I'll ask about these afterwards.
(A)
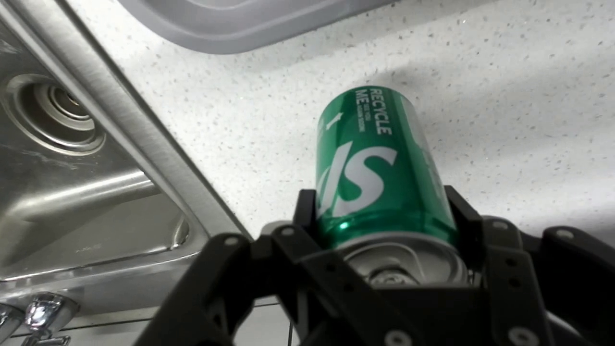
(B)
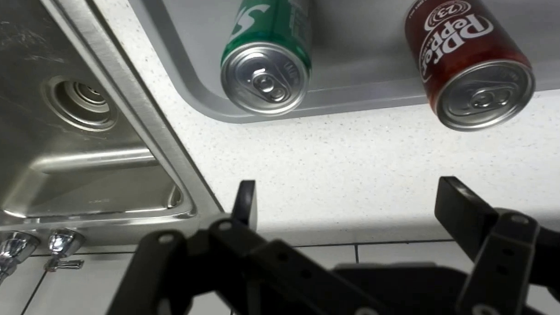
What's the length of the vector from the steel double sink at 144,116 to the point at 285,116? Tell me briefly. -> Looks like 161 millimetres.
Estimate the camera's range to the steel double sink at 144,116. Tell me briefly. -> The camera is 376 millimetres from the steel double sink at 144,116.
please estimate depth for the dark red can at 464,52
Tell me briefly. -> 194 millimetres from the camera.
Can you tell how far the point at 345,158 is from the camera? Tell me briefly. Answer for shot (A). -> Close to 152 millimetres.
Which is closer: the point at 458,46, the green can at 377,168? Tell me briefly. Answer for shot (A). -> The green can at 377,168 is closer.
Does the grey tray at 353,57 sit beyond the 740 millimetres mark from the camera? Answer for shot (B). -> no
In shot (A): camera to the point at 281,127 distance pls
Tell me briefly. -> Close to 255 millimetres.
